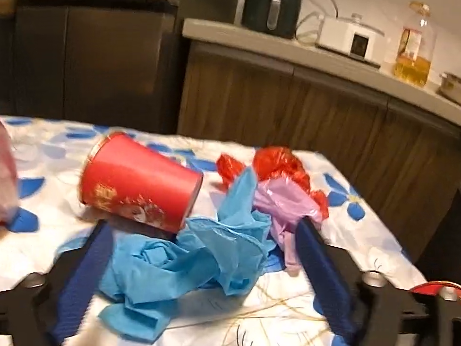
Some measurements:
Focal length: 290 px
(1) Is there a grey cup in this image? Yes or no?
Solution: no
(2) Is there a kitchen counter in view? Yes or no?
Solution: yes
(3) At which pixel can you see the purple bag, and how far away, in centimeters?
Solution: (282,206), 23 cm
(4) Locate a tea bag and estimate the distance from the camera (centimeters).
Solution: I don't see any tea bag in this image.
(5) Where in the image do you see a crumpled blue plastic bag, and how far from the camera (in centimeters)?
Solution: (189,263), 15 cm
